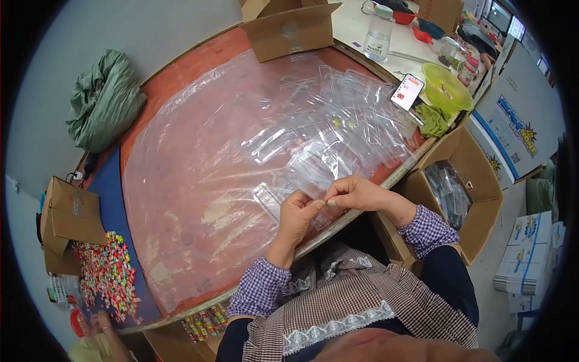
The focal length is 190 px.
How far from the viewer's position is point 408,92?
19.02 inches

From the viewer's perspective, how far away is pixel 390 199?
0.290m

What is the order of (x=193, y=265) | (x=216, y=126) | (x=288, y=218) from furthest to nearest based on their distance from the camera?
1. (x=216, y=126)
2. (x=193, y=265)
3. (x=288, y=218)

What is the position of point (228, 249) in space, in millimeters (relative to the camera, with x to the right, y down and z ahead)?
(-150, 172, 417)

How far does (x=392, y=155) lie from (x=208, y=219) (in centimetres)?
51.2

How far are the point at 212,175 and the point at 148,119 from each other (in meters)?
0.497

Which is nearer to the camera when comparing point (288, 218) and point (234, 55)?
point (288, 218)

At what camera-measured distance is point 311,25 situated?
0.492 metres

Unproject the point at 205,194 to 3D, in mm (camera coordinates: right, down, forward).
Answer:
(-229, 39, 475)

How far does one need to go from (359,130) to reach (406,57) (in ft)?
1.774

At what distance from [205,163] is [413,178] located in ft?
1.899

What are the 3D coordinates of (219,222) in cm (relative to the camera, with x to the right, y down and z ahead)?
(-17.6, 10.9, 44.2)

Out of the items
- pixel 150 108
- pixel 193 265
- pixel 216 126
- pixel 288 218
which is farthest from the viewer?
pixel 150 108

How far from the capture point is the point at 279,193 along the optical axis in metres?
0.439

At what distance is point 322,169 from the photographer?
0.441 m

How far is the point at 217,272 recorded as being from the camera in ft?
1.309

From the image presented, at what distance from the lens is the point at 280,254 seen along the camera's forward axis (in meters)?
0.331

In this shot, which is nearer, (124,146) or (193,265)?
(193,265)

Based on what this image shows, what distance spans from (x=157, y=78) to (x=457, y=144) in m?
1.481

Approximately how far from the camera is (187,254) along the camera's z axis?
424mm

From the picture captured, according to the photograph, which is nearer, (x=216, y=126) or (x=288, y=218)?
(x=288, y=218)

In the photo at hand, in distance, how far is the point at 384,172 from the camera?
1.382 feet

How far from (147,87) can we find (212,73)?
0.521 meters
